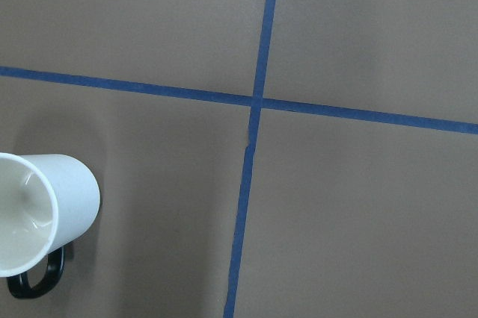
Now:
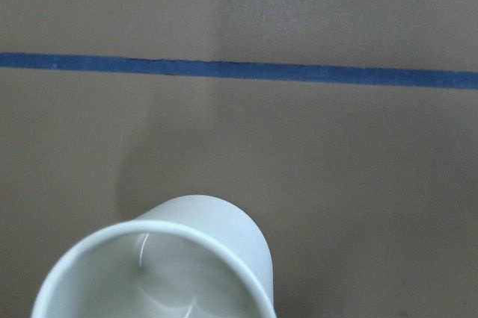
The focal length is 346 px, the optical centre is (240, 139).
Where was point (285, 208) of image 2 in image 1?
[113, 166]
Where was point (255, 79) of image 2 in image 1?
[100, 88]
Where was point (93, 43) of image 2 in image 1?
[5, 59]
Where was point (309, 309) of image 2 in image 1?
[123, 227]
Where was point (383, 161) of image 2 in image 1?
[170, 142]
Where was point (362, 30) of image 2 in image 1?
[163, 65]
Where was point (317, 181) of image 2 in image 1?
[132, 151]
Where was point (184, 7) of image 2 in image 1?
[61, 42]
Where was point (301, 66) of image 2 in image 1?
[127, 83]
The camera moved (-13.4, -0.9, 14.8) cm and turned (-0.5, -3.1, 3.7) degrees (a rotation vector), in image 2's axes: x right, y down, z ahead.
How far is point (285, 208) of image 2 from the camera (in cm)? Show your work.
Match in image 1: (113, 166)
Lens distortion: small
Corrected for the turn = (113, 166) rotated by (0.5, 3.1, -3.7) degrees = (136, 170)
Parallax in x = 136 − 285 = -149 px
Pixels from centre = 136 − 240 = -104 px
Depth = (focal length × move right − pixels from centre × move ahead) / parallax = (346 × (-13.4) − (-104) × 14.8) / (-149) = (-4636.4 − (-1539.2)) / (-149) = -3097.2 / (-149) = 20.8 cm
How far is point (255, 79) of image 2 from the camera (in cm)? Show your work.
Match in image 1: (100, 88)
Lens distortion: small
Corrected for the turn = (100, 88) rotated by (0.5, 3.1, -3.7) degrees = (118, 94)
Parallax in x = 118 − 255 = -137 px
Pixels from centre = 118 − 240 = -122 px
Depth = (focal length × move right − pixels from centre × move ahead) / parallax = (346 × (-13.4) − (-122) × 14.8) / (-137) = (-4636.4 − (-1805.6)) / (-137) = -2830.8 / (-137) = 20.7 cm
